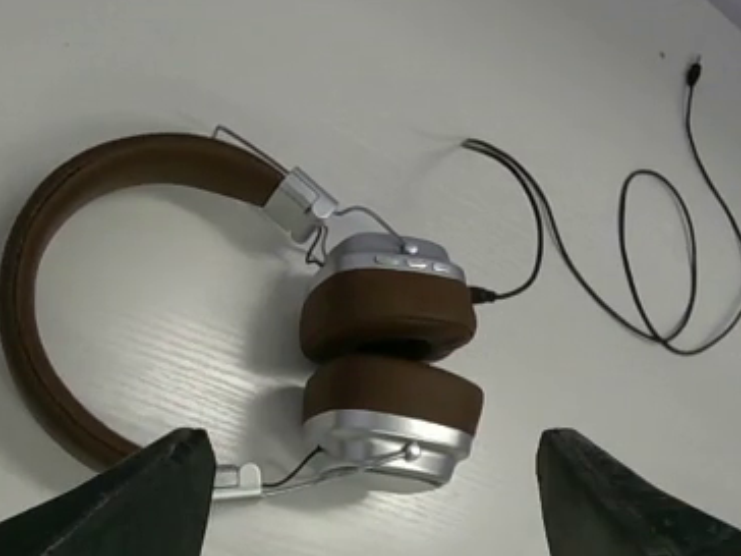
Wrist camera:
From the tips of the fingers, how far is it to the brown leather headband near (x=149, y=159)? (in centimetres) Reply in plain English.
The Euclidean distance from the gripper fingertips to the brown leather headband near (x=149, y=159) is 22.1 cm.
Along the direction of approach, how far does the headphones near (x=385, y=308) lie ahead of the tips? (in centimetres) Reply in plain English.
Along where the gripper points, the separation between its tips and the headphones near (x=385, y=308) is 13.5 cm.
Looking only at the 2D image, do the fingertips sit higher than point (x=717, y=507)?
Yes.
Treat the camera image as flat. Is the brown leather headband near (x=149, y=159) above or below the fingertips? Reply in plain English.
In the camera image, the brown leather headband near (x=149, y=159) is above the fingertips.
